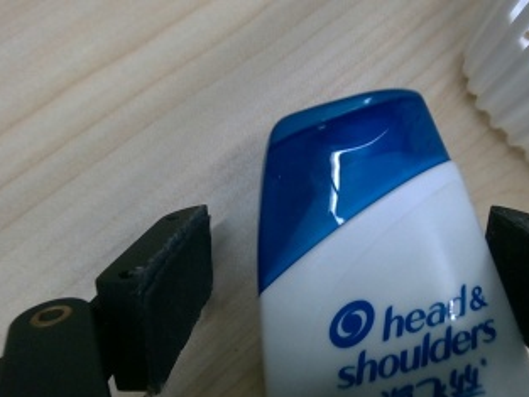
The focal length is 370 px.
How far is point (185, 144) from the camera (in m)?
0.11
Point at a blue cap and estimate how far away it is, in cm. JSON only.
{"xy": [350, 147], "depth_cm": 7.9}
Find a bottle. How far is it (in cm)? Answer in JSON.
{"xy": [389, 330], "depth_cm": 7.3}
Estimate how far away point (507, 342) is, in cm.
6.6
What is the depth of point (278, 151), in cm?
8.3
